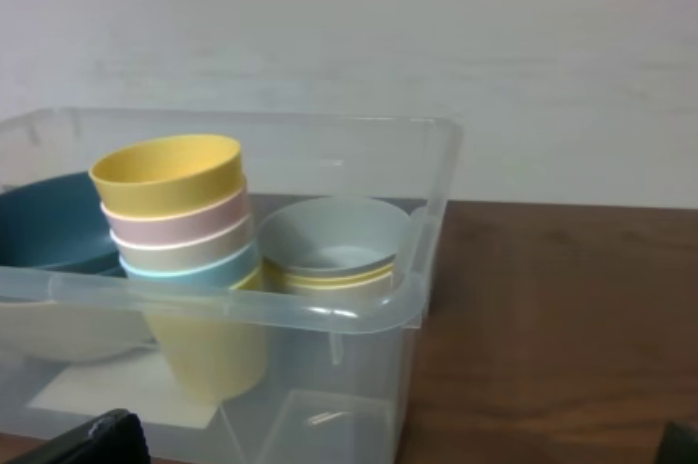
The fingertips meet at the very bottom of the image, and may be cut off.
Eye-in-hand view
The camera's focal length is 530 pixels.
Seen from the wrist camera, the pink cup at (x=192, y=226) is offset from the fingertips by 9.8 cm left.
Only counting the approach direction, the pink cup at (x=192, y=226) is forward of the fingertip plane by 16.8 cm.
